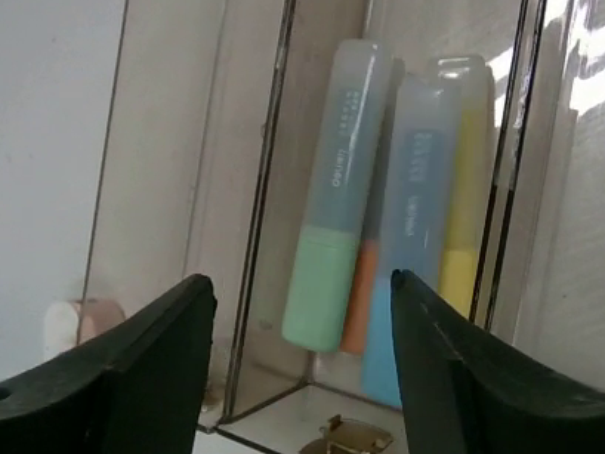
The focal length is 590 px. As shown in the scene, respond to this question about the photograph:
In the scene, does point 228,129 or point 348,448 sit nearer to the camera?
point 348,448

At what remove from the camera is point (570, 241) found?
8.25 inches

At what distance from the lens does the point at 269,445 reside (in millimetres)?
200

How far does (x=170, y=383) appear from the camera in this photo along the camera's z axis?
0.109m

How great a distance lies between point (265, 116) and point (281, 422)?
0.137 meters

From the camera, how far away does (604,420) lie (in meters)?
0.041

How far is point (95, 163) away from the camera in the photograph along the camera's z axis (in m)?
0.330

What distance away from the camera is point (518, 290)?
217 millimetres

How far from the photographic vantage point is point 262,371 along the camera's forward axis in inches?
8.76

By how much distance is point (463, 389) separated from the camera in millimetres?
77

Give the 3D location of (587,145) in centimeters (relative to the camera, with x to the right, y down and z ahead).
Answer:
(10.3, -2.9, 20.7)

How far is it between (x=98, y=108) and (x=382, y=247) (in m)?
0.195

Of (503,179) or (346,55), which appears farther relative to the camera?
(346,55)

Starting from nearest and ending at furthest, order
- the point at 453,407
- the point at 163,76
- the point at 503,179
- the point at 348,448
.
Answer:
the point at 453,407 → the point at 503,179 → the point at 348,448 → the point at 163,76

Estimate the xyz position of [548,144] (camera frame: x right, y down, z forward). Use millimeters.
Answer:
(91, -31, 213)

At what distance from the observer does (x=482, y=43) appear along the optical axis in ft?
0.736

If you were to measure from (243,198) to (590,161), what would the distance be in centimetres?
15.2

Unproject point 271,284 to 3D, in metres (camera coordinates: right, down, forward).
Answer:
(-0.011, 0.021, 0.218)

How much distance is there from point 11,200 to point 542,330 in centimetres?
31.1

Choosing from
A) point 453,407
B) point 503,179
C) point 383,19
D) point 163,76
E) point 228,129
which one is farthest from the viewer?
point 163,76

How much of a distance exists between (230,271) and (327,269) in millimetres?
81

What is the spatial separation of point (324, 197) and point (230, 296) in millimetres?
89

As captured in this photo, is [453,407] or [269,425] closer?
[453,407]
